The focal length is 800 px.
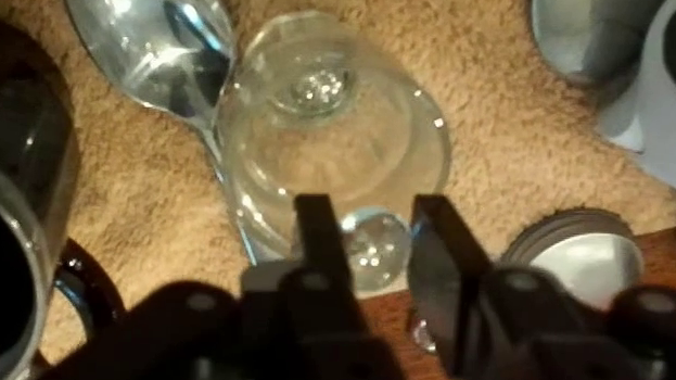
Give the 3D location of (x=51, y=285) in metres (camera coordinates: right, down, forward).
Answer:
(-0.059, 0.020, 0.159)

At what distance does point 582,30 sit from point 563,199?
2.20 inches

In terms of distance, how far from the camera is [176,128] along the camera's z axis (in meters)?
0.231

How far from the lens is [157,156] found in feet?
0.771

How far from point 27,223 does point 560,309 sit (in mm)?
97

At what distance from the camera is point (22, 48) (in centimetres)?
20.1

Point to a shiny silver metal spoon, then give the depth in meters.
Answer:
(148, 15), 0.196 meters

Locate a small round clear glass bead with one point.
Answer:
(377, 251)

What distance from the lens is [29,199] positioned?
0.154 meters

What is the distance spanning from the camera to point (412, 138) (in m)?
0.181

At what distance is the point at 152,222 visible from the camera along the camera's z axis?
0.804 ft

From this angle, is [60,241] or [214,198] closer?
[60,241]

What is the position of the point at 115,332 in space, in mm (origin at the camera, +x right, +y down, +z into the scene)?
(-31, 20, 109)

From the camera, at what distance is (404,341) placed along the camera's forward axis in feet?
0.956

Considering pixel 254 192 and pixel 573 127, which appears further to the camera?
pixel 573 127

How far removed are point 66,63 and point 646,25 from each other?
16.5 cm

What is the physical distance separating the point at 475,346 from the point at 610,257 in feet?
0.497

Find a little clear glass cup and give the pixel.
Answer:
(348, 152)

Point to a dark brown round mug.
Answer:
(17,98)

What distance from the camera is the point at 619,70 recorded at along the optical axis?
24.5 centimetres

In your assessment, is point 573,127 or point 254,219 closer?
point 254,219
